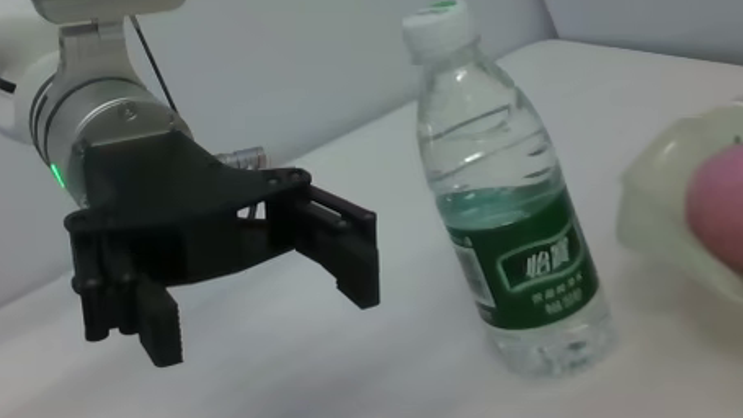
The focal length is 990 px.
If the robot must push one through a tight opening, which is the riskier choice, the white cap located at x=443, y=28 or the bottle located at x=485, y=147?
the bottle
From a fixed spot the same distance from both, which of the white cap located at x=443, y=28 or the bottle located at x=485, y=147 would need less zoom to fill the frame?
the bottle
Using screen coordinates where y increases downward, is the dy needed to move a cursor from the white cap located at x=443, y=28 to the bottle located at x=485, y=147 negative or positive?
positive
